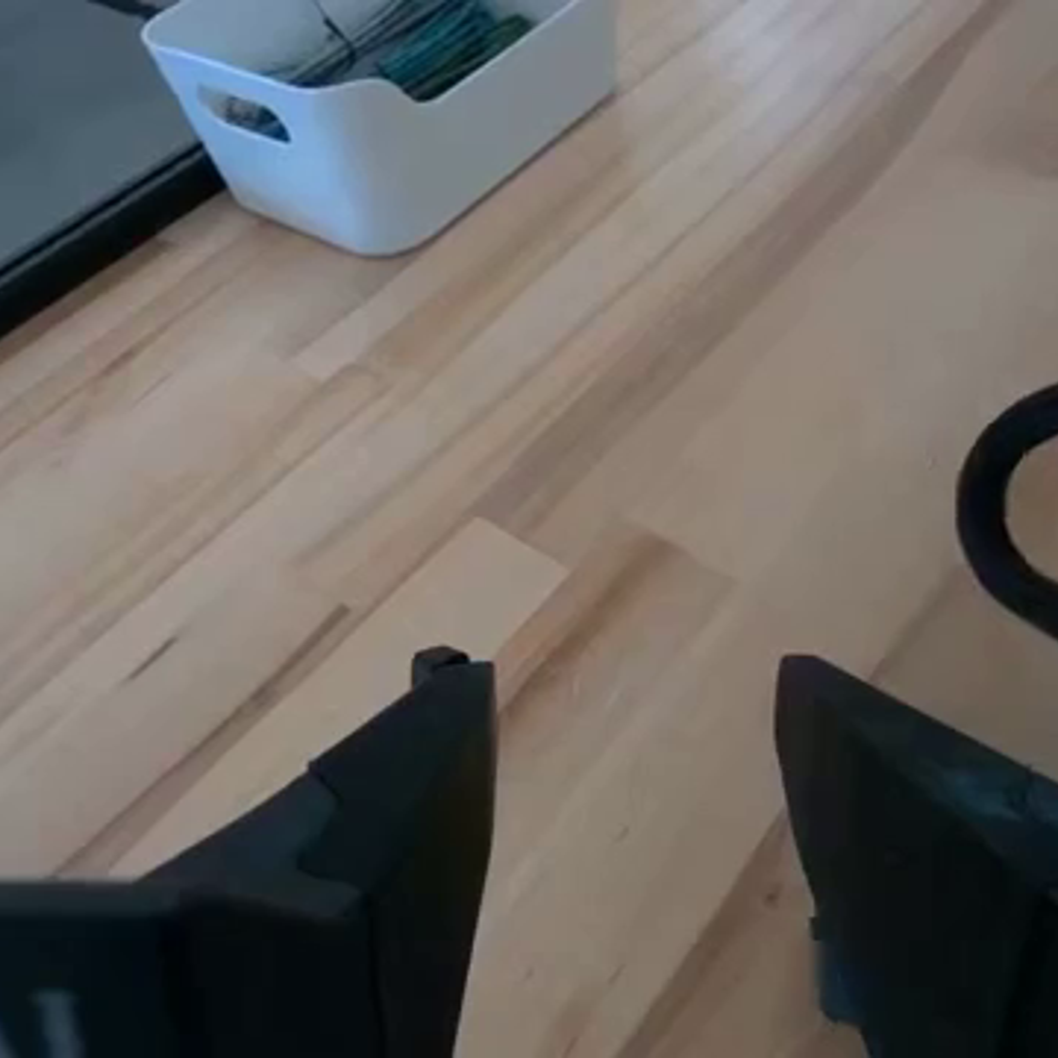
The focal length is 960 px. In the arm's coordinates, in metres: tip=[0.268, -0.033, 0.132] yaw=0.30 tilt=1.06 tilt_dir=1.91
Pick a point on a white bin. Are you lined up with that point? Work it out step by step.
White bin: pixel (389, 163)
Spot straight below the gripper: (650, 1031)
Offset right in the image: about -0.089 m
Offset up in the image: about 0.314 m
Image right, in the arm's axes = (cos(yaw), sin(yaw)) = (cos(0.30), sin(0.30)) = (0.955, 0.296)
Image up, in the arm's axes = (-sin(yaw), cos(yaw)) = (-0.296, 0.955)
Move = offset right * image right + offset up * image up = -0.089 * (0.955, 0.296) + 0.314 * (-0.296, 0.955) = (-0.178, 0.274) m
Goal = tip + move = (0.268, -0.033) + (-0.178, 0.274) = (0.090, 0.241) m
Distance to move = sqrt((-0.178)^2 + 0.274^2) = 0.327 m
Lined up (within 0.02 m)? 0.327 >= 0.02, so no
